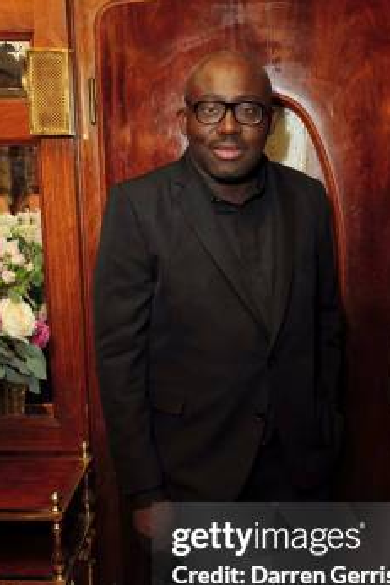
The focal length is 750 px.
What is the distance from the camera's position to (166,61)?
209 cm

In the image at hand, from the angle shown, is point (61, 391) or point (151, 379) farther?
point (61, 391)

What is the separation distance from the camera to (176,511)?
1.83 meters

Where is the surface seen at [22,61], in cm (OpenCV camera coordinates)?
(-46, -61, 213)

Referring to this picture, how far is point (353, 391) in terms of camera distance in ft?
7.16

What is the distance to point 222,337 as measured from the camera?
5.76ft

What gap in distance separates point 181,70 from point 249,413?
942 mm

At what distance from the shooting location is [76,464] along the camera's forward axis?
2127 mm

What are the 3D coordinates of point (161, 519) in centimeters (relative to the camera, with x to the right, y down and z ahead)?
(-8, 55, 180)

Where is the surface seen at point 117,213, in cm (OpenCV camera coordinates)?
(-18, -18, 181)

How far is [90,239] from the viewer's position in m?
2.18

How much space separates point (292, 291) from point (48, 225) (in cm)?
76

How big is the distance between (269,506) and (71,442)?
0.68 m

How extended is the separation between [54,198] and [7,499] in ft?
2.70

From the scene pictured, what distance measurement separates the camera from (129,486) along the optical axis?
70.4 inches

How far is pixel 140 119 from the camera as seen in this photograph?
6.97ft

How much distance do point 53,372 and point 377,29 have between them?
1.30 meters

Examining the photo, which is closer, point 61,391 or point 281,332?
point 281,332

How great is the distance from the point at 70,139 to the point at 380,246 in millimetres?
901

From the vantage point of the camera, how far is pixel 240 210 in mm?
1803
